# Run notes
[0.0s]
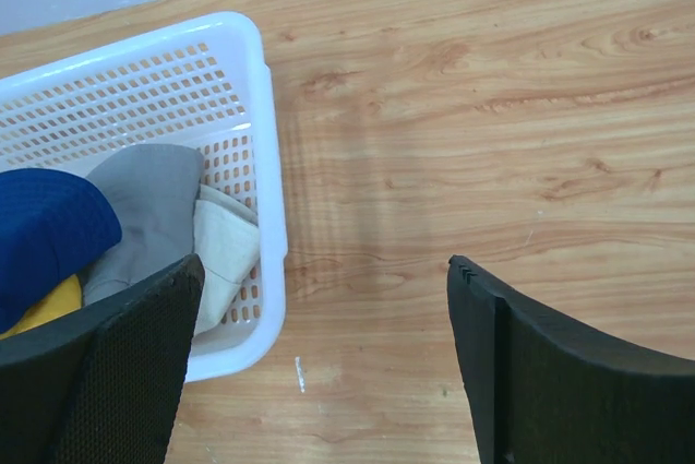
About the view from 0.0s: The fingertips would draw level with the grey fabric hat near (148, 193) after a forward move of 17.0 centimeters.
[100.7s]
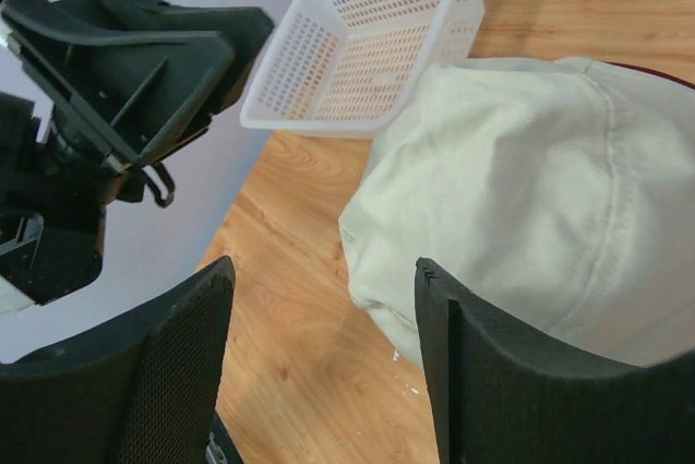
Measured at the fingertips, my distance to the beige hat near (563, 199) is 9.0 centimeters.
